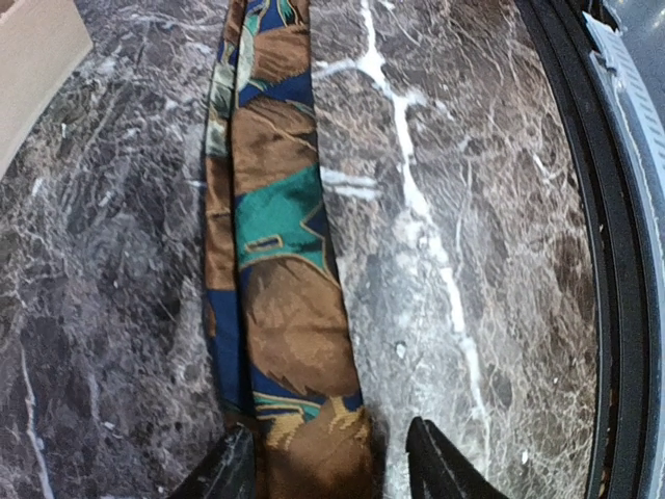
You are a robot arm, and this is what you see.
[request] From the camera's point of view, is the point at (291, 434) or the point at (81, 208) farther away?
[reply] The point at (81, 208).
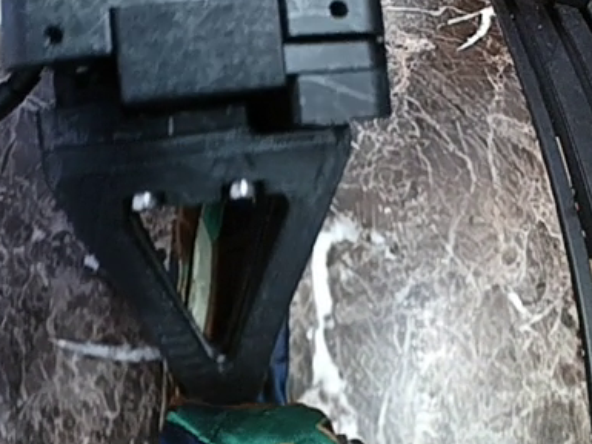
[request] From the camera's point of view, is the point at (59, 358) or the point at (133, 36) farther away?
[reply] The point at (59, 358).
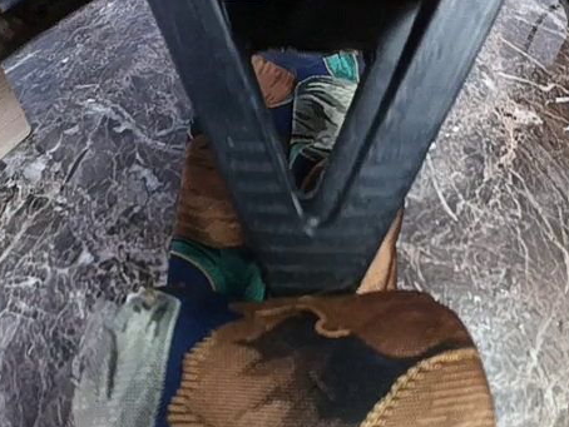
[request] From the camera's point of view, is the point at (188, 226) or the point at (139, 158) farther away?
[reply] The point at (139, 158).
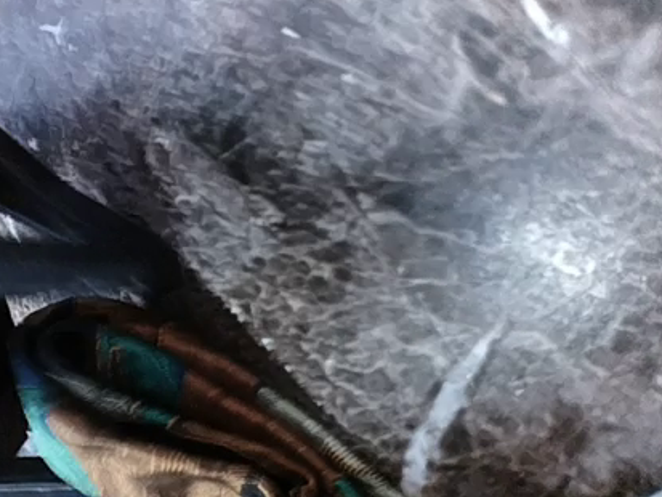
[request] From the camera's point of view, is the point at (202, 379) or the point at (260, 124) farther away?
[reply] The point at (202, 379).
